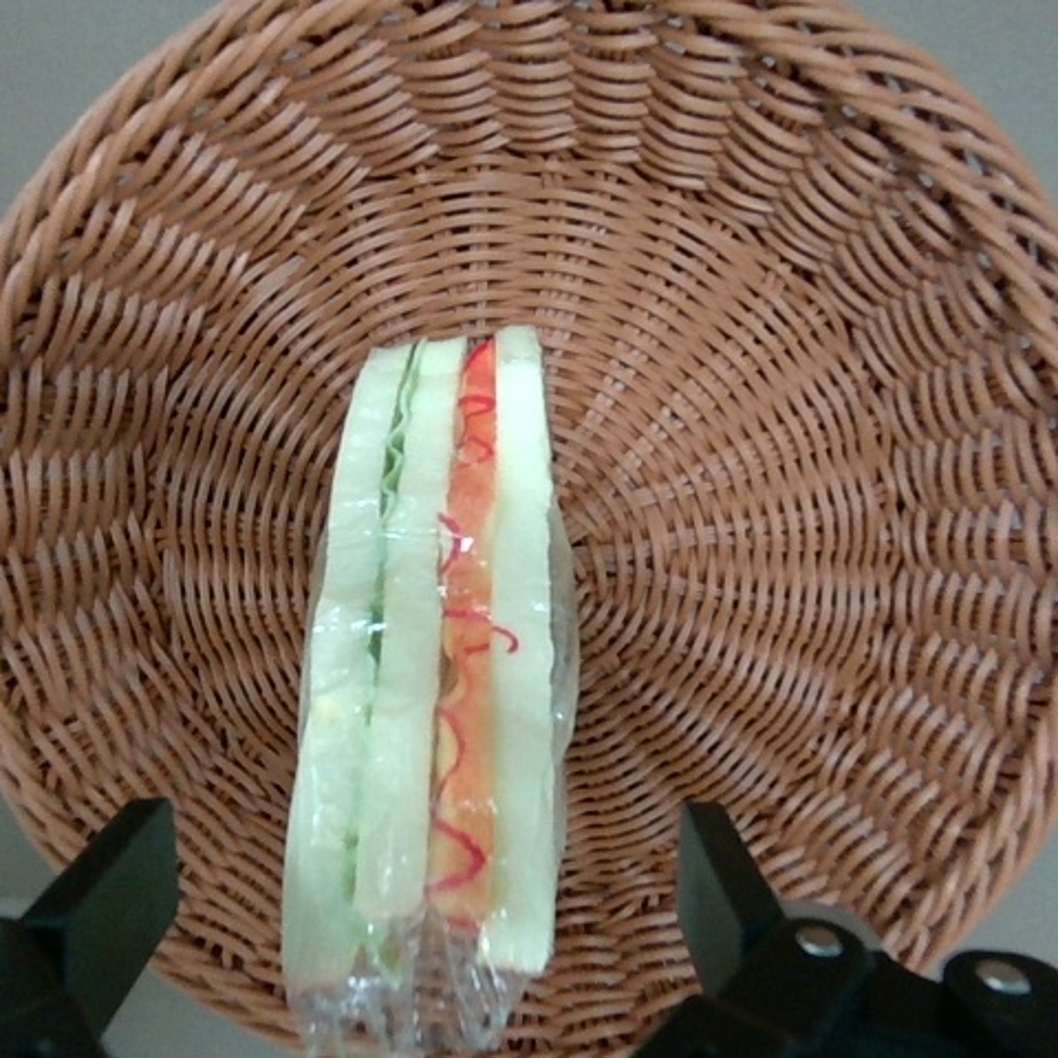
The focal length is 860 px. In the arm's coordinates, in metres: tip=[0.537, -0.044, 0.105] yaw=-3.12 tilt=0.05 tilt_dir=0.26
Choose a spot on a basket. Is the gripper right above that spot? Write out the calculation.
Basket: pixel (851, 468)
Going straight down, the gripper lands at: (434, 814)
Offset right in the picture ~ 0.107 m
Offset up in the picture ~ 0.057 m
Picture right, in the arm's axes = (cos(yaw), sin(yaw)) = (cos(-3.12), sin(-3.12)) = (-1.000, -0.022)
Picture up, in the arm's axes = (-sin(yaw), cos(yaw)) = (0.022, -1.000)
Move = offset right * picture right + offset up * picture up = 0.107 * (-1.000, -0.022) + 0.057 * (0.022, -1.000) = (-0.106, -0.059) m
Goal = tip + move = (0.537, -0.044) + (-0.106, -0.059) = (0.431, -0.103) m
Length of the move = sqrt((-0.106)**2 + (-0.059)**2) = 0.121 m
Lined up (within 0.02 m)? 0.121 >= 0.02, so no
